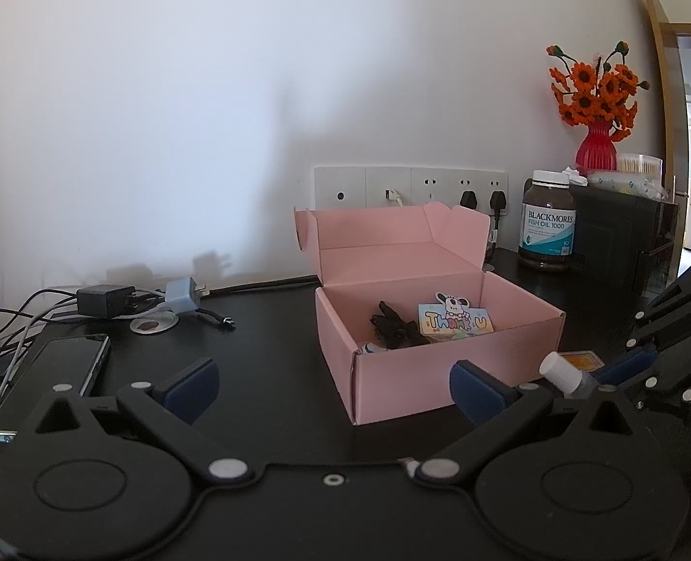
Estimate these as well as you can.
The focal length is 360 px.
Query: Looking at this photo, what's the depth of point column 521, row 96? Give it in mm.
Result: 649
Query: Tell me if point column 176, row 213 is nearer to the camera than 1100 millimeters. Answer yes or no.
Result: yes
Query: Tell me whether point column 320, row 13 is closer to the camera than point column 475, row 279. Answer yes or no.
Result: no
